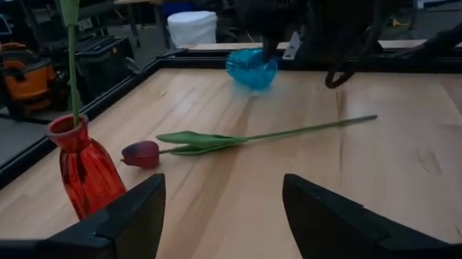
shift to point the fingers at the green stem seen at (74, 107) (cm; positive means left and down) = [12.0, -0.5]
the red vase lateral offset relative to the gripper (cm; count left as positive) = 11.0
the green stem seen at (74, 107) along-axis offset from the jaw tips (cm) = 12.8
claw tip to the maroon flower seen at (141, 152) distance (cm) = 22.5
end effector to the red vase axial (cm) = 12.0
